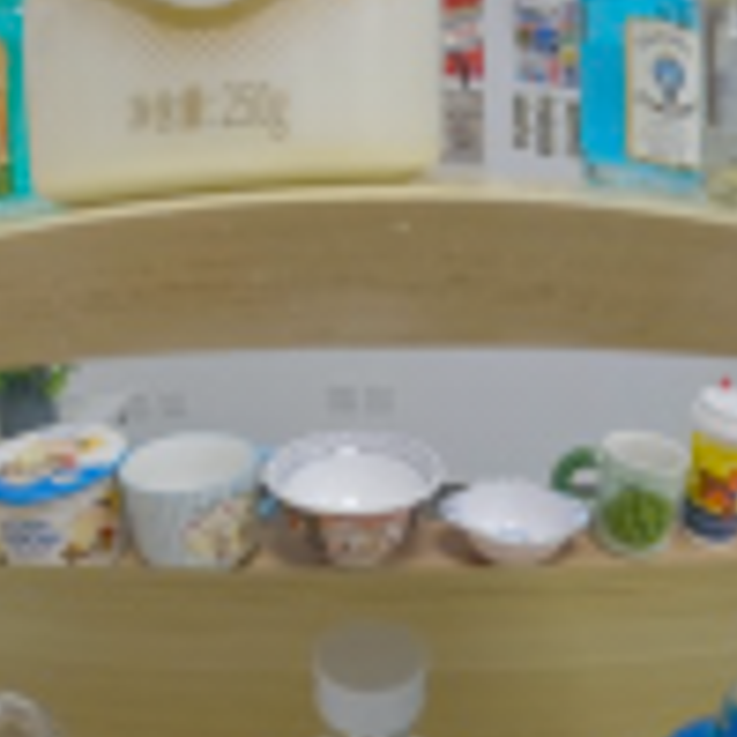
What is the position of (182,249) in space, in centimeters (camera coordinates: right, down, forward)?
(-1.3, -0.9, 4.4)

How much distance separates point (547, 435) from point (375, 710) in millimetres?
2040

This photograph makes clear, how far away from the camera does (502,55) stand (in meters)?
1.687

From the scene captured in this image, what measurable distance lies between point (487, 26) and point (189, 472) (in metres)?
1.641

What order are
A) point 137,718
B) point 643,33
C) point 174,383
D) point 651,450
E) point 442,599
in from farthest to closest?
1. point 174,383
2. point 651,450
3. point 442,599
4. point 137,718
5. point 643,33

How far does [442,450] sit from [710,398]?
1530 mm

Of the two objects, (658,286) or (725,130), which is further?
(725,130)

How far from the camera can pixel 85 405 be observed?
4.541ft

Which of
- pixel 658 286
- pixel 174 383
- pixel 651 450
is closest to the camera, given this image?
pixel 658 286

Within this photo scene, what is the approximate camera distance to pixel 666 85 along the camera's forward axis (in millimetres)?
146

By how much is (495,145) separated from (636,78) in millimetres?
1746

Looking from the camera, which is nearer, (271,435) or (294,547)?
(294,547)

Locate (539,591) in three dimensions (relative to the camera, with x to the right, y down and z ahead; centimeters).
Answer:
(7.6, 9.5, 26.4)

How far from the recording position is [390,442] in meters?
0.608

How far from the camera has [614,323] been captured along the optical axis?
46 mm

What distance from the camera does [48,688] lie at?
8.03 inches

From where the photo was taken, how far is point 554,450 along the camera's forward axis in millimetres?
2057

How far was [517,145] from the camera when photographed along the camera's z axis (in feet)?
5.804

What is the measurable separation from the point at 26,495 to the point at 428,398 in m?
1.607

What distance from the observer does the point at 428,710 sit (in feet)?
0.652

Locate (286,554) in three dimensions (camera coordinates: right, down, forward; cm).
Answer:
(-7.4, 16.6, 56.4)

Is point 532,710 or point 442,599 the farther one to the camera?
point 442,599

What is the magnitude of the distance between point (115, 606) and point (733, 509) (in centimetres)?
53.8
